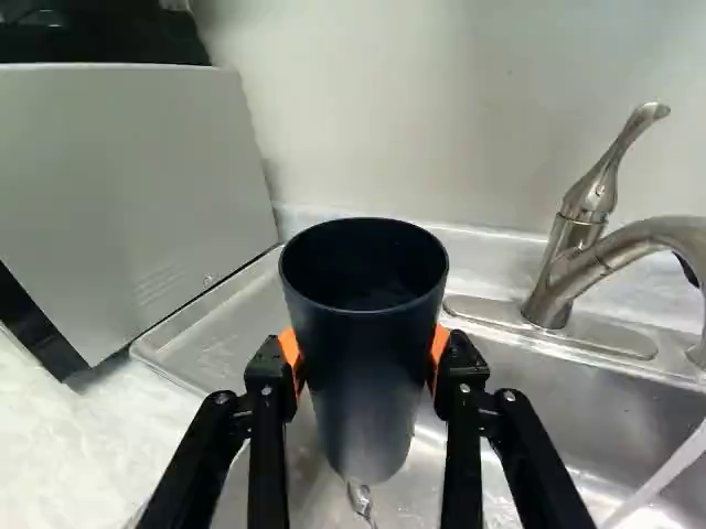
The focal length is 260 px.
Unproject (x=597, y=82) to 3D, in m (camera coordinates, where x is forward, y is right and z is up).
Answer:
(0.302, 0.278, 0.227)

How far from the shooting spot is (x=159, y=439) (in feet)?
0.840

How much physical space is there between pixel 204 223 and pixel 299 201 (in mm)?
215

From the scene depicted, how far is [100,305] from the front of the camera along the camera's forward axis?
29.4 cm

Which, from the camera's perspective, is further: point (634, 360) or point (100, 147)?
point (634, 360)

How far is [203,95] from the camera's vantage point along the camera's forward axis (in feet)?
1.166

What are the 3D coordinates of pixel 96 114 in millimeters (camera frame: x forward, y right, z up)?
(259, -270, 162)

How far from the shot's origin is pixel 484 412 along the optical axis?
115 mm

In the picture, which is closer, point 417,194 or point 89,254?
point 89,254

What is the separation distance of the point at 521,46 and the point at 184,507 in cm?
48.9

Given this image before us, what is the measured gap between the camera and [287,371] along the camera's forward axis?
0.129 metres

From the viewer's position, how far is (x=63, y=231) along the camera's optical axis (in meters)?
0.254

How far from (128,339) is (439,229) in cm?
46.7

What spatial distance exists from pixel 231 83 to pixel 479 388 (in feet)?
1.629

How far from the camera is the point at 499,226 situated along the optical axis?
0.428 m

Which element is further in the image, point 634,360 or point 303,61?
point 303,61

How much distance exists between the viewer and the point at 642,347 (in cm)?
31.8

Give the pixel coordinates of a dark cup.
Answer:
[364, 331]
